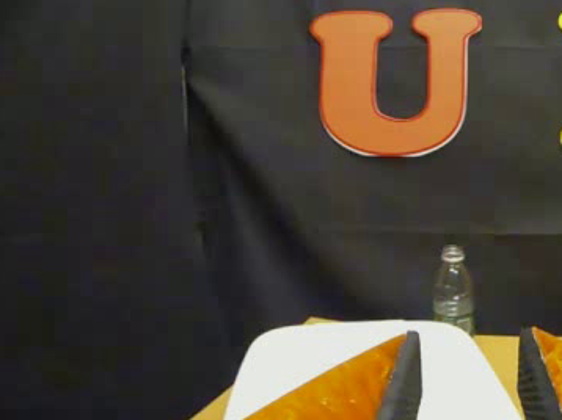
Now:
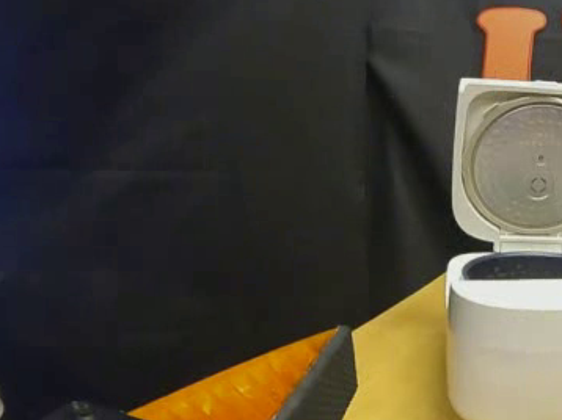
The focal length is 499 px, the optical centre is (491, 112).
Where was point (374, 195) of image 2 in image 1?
[222, 236]
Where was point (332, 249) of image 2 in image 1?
[186, 301]
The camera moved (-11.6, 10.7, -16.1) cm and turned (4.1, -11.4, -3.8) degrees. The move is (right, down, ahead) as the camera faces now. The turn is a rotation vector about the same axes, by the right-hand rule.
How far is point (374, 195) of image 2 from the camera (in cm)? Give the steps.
In image 1: (222, 236)
Lens distortion: too large to triangulate
Depth ≈ 113.2 cm
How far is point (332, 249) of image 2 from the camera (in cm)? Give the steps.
In image 1: (186, 301)
Lens distortion: too large to triangulate
Depth ≈ 103.6 cm
